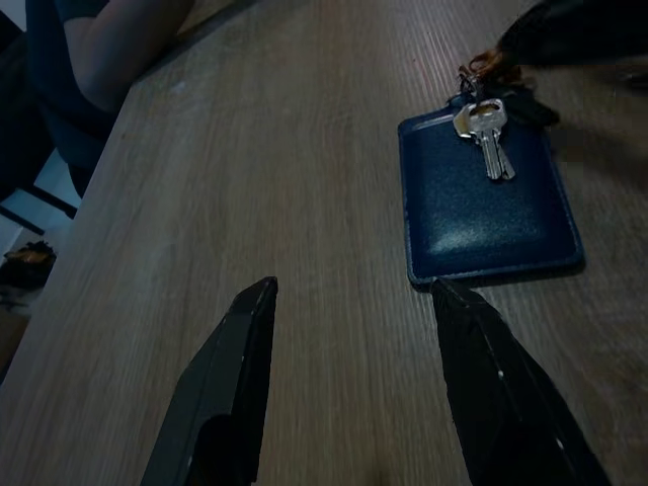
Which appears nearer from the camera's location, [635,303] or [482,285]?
[635,303]

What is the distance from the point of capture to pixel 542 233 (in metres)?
0.173

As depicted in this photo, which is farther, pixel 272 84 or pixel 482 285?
pixel 272 84

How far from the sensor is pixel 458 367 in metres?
0.093

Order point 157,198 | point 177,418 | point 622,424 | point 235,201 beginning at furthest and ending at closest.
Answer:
point 157,198, point 235,201, point 622,424, point 177,418

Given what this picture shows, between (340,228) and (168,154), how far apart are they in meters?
0.212

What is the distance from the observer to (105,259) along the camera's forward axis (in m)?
0.318

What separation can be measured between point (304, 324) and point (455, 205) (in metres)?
0.097

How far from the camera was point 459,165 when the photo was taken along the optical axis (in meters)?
0.212

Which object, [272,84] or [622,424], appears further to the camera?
[272,84]

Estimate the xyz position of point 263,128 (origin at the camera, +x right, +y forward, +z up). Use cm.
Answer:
(-4.8, 31.7, 9.2)

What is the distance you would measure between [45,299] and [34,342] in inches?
1.59

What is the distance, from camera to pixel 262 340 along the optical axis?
3.43 inches

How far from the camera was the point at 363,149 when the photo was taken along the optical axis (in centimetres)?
25.6

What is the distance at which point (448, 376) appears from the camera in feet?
0.331

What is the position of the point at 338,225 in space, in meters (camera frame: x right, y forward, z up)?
(0.009, 0.232, 0.011)

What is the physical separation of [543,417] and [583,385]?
99mm

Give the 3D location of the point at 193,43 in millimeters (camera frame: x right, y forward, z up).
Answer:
(-155, 473, 240)

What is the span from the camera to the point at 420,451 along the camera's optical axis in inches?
6.10

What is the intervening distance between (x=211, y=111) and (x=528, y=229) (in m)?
0.296

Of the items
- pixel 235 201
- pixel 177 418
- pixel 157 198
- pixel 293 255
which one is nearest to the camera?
pixel 177 418

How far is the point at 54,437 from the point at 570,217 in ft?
1.014

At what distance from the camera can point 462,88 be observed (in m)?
0.241
